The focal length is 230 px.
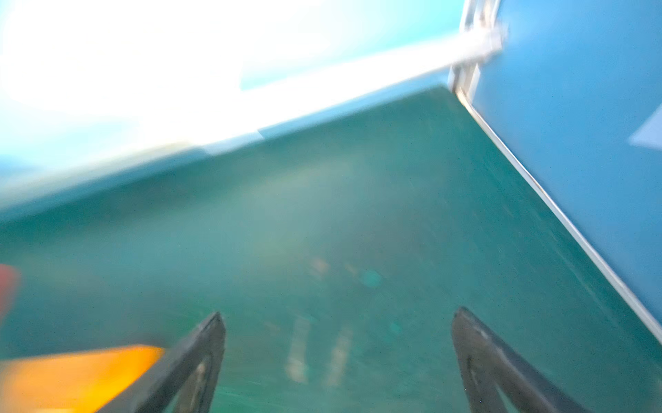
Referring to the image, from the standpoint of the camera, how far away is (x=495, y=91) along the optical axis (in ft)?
1.302

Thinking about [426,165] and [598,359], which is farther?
[426,165]

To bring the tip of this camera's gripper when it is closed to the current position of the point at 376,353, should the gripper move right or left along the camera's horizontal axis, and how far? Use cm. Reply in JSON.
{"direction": "right", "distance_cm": 4.7}

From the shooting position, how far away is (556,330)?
22.5cm

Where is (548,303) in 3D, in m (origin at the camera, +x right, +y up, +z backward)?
(0.219, -0.109, -0.238)

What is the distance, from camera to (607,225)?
27.1cm

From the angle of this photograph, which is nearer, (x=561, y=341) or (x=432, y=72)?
(x=561, y=341)

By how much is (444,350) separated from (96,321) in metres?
0.464

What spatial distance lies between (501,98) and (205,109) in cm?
52.0

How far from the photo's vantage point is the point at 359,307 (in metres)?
0.274

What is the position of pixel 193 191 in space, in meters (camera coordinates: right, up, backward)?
(-0.266, -0.002, -0.443)

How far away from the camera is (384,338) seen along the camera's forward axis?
0.826 ft

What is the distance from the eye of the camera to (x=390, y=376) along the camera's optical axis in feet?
0.765

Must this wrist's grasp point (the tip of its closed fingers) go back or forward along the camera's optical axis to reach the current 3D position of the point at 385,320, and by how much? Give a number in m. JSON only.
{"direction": "forward", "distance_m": 0.166}

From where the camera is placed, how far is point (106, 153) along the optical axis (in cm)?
43.3

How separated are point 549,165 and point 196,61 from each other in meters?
0.550

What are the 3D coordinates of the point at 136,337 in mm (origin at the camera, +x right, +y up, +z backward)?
(-263, -185, -311)

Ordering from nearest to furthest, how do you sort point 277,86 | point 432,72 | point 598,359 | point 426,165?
1. point 598,359
2. point 426,165
3. point 432,72
4. point 277,86

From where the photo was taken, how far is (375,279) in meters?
0.287

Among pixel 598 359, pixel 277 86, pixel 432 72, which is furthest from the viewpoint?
pixel 277 86

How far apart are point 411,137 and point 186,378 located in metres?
0.398

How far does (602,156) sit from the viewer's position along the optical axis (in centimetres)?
26.2

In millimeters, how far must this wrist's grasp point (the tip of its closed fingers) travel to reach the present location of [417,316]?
204

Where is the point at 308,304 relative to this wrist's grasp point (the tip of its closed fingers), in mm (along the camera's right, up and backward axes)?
(-29, -82, -193)

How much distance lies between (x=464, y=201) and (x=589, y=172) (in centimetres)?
13.9

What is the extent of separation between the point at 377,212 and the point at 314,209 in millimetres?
97
